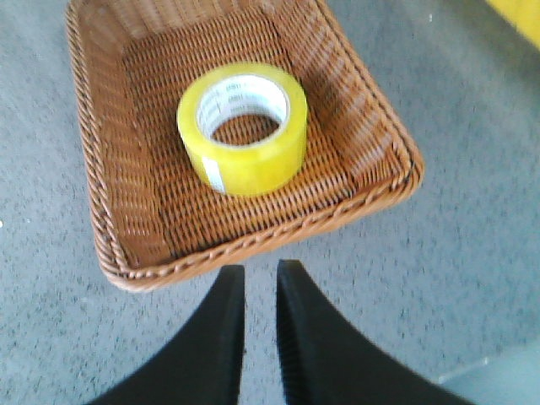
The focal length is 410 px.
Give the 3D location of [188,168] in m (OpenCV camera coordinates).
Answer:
(-0.076, -0.014, 0.381)

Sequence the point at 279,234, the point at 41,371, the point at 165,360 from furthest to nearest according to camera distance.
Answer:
the point at 41,371 → the point at 279,234 → the point at 165,360

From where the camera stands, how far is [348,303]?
324mm

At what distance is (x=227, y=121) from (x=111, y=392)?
1.174 feet

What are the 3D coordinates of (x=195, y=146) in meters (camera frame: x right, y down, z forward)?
(-0.060, -0.030, 0.331)

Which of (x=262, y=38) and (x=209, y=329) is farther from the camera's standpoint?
(x=262, y=38)

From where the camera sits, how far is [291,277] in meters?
0.101

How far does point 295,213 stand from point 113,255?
0.148m

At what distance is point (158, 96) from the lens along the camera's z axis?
42.9cm

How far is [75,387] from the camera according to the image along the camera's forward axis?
0.308 metres

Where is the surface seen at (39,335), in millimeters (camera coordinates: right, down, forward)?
(-182, 119, 329)

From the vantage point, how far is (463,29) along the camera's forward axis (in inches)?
18.52

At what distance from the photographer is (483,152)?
0.387 m

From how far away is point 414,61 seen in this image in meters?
0.457

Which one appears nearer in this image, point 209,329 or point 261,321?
point 209,329

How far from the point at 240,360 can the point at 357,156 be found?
0.910 ft

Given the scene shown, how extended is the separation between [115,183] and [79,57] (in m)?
0.141

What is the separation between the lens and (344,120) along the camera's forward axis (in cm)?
37.0

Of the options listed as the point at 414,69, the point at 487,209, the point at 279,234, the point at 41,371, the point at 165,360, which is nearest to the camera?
the point at 165,360

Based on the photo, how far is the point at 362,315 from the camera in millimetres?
319

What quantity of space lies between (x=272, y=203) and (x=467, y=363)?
18.8 cm

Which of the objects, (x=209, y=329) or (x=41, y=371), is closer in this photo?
(x=209, y=329)

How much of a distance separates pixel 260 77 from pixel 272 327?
21.0cm
